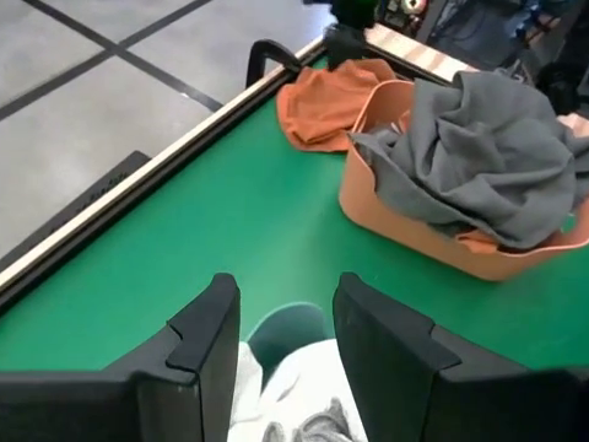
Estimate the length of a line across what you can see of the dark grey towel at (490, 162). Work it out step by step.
True span ≈ 22.1 cm
Opposite edges: (426, 82), (548, 235)
Apparent span = √((548 - 426)² + (235 - 82)²) = 196 px
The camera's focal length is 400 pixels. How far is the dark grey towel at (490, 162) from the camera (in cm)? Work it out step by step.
Distance = focal length · true span / apparent span = 400 · 22.1 / 196 = 45.1 cm
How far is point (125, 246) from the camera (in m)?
0.494
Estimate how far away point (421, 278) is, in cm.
51.2
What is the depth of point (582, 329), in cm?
49.1
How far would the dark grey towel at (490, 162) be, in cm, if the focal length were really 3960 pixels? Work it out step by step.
Distance = focal length · true span / apparent span = 3960 · 22.1 / 196 = 446.5 cm
